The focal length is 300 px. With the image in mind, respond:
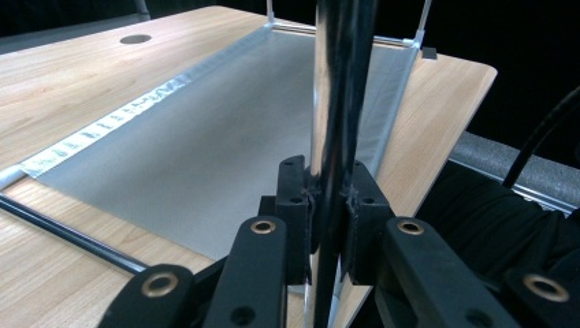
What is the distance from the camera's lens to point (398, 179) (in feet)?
0.793

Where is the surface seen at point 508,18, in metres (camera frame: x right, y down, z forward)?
(0.707, -0.475, 0.957)

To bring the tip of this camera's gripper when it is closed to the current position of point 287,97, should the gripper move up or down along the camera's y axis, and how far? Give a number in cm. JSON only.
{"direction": "up", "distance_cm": 8.6}

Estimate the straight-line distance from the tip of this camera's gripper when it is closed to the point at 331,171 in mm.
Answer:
32

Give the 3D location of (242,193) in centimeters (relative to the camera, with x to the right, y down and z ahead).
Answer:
(-3.7, 2.2, 22.9)

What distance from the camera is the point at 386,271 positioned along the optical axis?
75 millimetres

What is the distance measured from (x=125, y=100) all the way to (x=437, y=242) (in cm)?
36.4

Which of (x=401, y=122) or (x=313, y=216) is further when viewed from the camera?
(x=401, y=122)

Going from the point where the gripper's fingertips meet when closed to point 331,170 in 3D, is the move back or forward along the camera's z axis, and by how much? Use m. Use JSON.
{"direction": "back", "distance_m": 0.032}

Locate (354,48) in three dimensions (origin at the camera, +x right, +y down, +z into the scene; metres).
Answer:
(0.015, -0.027, 0.068)

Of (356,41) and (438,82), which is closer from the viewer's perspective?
(356,41)

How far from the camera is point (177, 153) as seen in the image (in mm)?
265

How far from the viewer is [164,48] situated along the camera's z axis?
0.473 meters

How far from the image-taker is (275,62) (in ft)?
1.411

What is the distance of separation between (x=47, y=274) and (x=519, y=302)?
227mm

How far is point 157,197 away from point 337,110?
191 millimetres

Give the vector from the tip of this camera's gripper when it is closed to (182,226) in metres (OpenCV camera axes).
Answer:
(-0.084, 0.035, 0.091)

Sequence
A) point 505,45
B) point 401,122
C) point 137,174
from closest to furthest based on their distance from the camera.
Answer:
point 137,174
point 401,122
point 505,45

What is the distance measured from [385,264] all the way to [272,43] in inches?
18.90

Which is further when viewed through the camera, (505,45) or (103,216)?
(505,45)

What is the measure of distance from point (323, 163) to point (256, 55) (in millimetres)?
409

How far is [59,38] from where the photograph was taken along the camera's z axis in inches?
54.58

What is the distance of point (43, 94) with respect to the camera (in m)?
0.349

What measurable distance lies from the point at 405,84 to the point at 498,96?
97.1cm

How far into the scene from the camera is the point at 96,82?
376 mm

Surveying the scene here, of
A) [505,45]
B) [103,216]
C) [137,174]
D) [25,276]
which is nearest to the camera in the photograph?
[25,276]

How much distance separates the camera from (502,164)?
116.3cm
